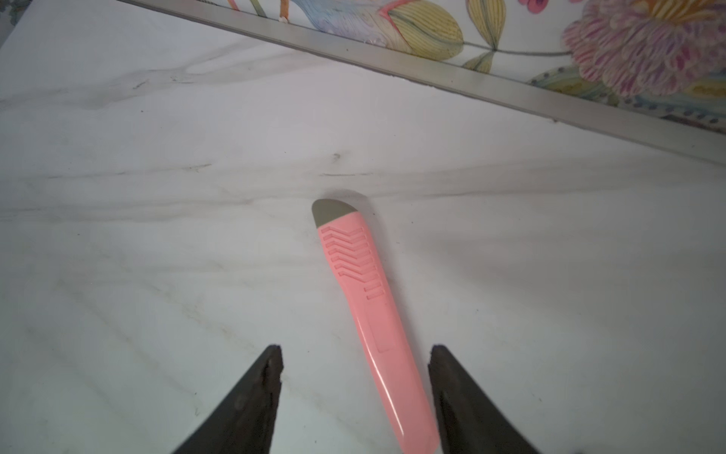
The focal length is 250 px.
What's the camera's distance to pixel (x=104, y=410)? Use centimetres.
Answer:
roughly 19.5 centimetres
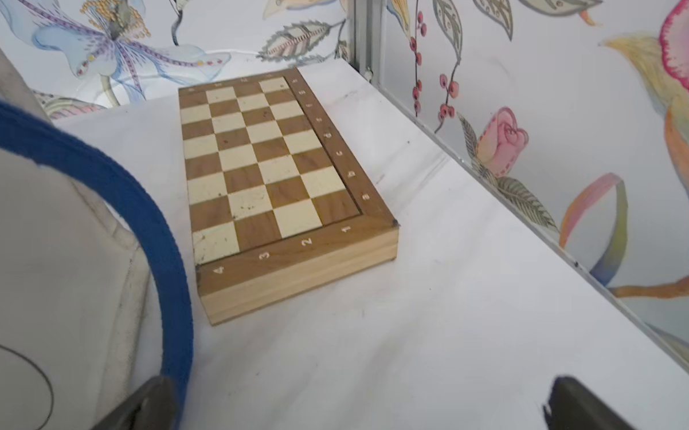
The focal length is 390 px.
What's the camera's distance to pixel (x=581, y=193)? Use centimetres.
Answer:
roughly 29.8 centimetres
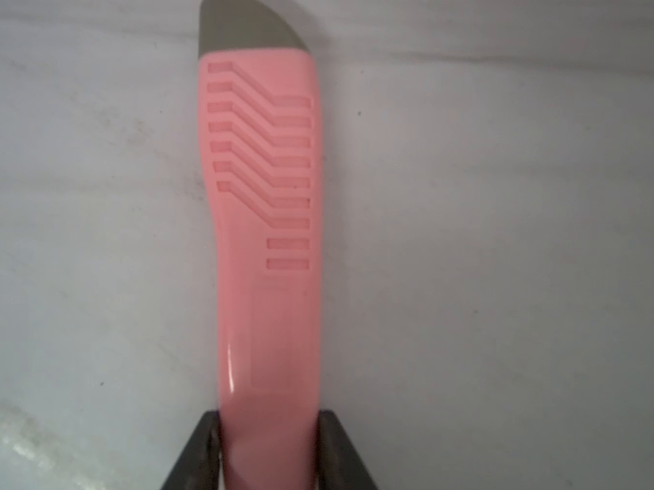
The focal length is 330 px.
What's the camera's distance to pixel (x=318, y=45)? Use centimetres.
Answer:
roughly 10.2 centimetres
